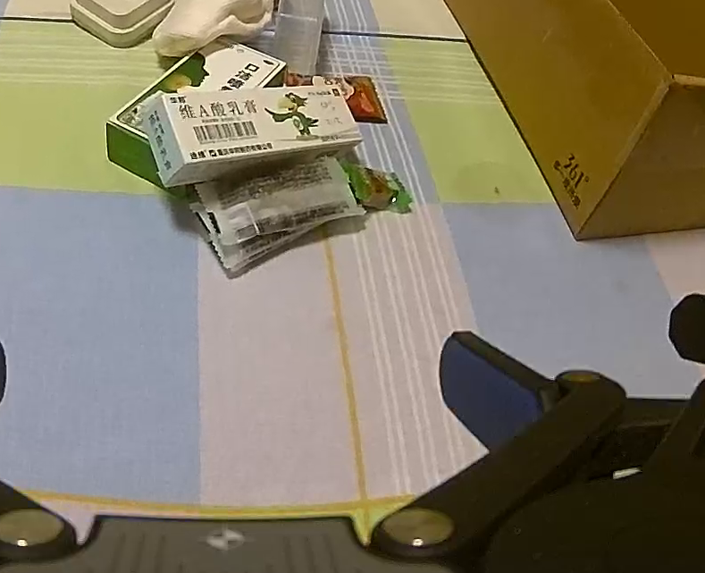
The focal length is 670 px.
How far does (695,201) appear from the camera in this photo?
0.41 meters

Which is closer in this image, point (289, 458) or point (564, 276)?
point (289, 458)

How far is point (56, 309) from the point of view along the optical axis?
29.9cm

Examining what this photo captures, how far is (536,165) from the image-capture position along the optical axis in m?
0.44

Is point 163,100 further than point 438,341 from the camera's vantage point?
No

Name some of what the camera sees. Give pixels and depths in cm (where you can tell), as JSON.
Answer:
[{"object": "green box", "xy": [130, 149], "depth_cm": 34.5}, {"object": "green candy", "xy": [381, 189], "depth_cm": 37.8}, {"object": "white rolled cloth", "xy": [214, 12], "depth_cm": 38.5}, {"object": "white charger plug", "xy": [120, 12], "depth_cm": 40.5}, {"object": "clear plastic case", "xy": [301, 10]}, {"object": "checked cloth", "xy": [64, 323], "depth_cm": 29.7}]

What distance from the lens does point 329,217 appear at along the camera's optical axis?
1.161ft

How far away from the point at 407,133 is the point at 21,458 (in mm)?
306

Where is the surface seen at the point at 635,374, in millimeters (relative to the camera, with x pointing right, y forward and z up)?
(164, 360, -55)

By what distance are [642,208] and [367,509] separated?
0.25 metres

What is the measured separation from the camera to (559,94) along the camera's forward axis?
403 mm

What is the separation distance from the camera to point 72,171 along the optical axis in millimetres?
350

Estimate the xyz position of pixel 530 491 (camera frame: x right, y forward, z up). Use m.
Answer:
(0.022, 0.076, -0.025)

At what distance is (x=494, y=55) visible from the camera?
1.560 ft

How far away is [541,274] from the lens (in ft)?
1.27

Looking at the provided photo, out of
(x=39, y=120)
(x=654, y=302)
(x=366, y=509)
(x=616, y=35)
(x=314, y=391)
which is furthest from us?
(x=654, y=302)

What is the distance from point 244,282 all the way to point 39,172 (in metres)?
0.14

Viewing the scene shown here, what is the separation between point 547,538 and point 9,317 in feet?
0.95
